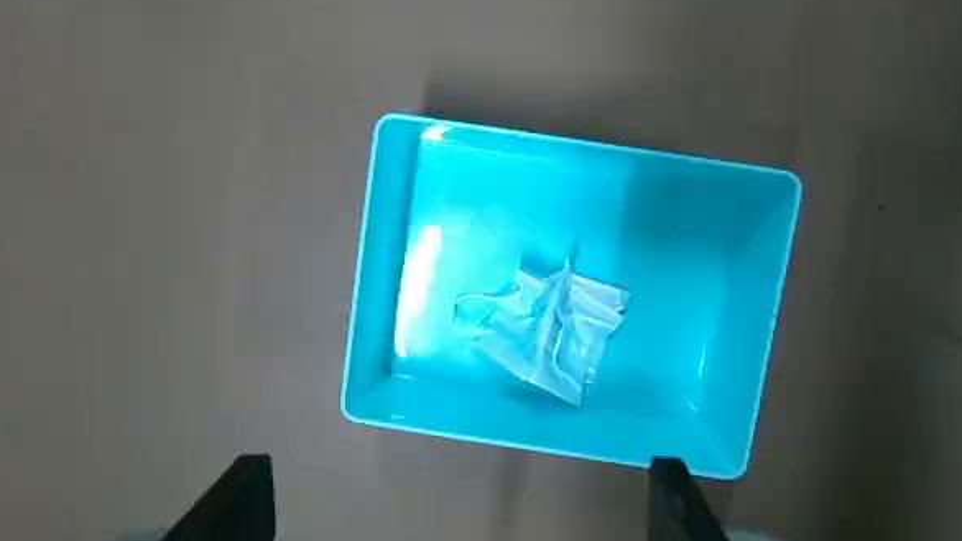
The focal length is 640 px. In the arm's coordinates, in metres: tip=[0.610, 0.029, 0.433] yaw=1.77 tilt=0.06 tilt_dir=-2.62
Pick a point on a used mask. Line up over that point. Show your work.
Used mask: at (543, 321)
Where the gripper would land: (507, 280)
Error right in the picture ≈ 0.032 m
Error up in the picture ≈ -0.028 m
Picture right, in the arm's axes = (cos(yaw), sin(yaw)) = (cos(1.77), sin(1.77)) = (-0.198, 0.980)
Picture up, in the arm's axes = (-sin(yaw), cos(yaw)) = (-0.980, -0.198)
Move = error right · picture right + error up · picture up = 0.032 · (-0.198, 0.980) + (-0.028) · (-0.980, -0.198) = (0.021, 0.037) m
Goal = tip + move = (0.610, 0.029) + (0.021, 0.037) = (0.631, 0.066) m
Distance to move = √(0.021² + 0.037²) = 0.043 m
Already lined up (within 0.02 m)? 0.043 ≥ 0.02, so no
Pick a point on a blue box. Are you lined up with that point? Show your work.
Blue box: at (380, 268)
Where the gripper would land: (507, 280)
Error right in the picture ≈ -0.105 m
Error up in the picture ≈ 0.017 m
Picture right, in the arm's axes = (cos(yaw), sin(yaw)) = (cos(1.77), sin(1.77)) = (-0.198, 0.980)
Picture up, in the arm's axes = (-sin(yaw), cos(yaw)) = (-0.980, -0.198)
Move = error right · picture right + error up · picture up = -0.105 · (-0.198, 0.980) + 0.017 · (-0.980, -0.198) = (0.004, -0.106) m
Goal = tip + move = (0.610, 0.029) + (0.004, -0.106) = (0.614, -0.077) m
Distance to move = √(0.004² + (-0.106)²) = 0.106 m
Lined up (within 0.02 m)? 0.106 ≥ 0.02, so no
